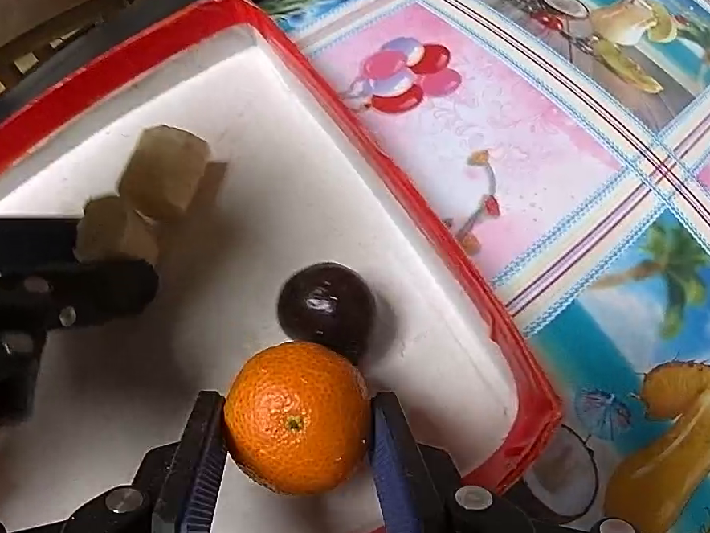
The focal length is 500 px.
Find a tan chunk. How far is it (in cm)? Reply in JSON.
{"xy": [173, 181], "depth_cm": 16.2}
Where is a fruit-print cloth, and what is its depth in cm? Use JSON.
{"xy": [682, 177], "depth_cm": 14.5}
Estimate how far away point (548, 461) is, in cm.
12.4
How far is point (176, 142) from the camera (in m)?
0.161
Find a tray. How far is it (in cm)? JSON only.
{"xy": [441, 241], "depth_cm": 12.8}
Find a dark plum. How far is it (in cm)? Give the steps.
Location: (326, 309)
Opposite edges: (282, 287), (374, 325)
Span in pixels = sqrt((374 - 282)^2 + (325 - 287)^2) = 100 px
True span: about 2.7 cm
Depth = focal length * true span / span in pixels = 500 * 2.7 / 100 = 13.5 cm
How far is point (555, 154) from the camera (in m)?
0.160
